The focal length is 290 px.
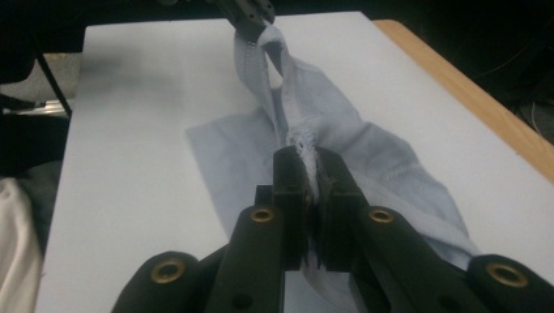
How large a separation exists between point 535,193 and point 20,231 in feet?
1.706

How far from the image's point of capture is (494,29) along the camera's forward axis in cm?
121.8

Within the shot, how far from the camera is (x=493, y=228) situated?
274 millimetres

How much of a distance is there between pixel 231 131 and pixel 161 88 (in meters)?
0.122

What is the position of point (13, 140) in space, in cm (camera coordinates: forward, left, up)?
(36.1, 33.6, 2.0)

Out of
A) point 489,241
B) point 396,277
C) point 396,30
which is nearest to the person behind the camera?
point 396,277

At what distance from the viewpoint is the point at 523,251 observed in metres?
0.260

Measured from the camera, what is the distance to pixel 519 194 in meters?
0.304

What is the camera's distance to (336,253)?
0.268 ft

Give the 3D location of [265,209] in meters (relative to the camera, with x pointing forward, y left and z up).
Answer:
(0.074, 0.003, -0.014)

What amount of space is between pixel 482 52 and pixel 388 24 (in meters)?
0.985

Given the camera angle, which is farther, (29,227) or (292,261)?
(29,227)

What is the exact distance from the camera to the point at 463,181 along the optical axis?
1.013ft

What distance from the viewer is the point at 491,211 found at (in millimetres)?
286

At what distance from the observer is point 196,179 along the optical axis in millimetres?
281

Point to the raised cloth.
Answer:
(307, 106)

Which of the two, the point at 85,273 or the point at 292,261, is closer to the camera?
the point at 292,261

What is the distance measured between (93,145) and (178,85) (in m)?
0.130
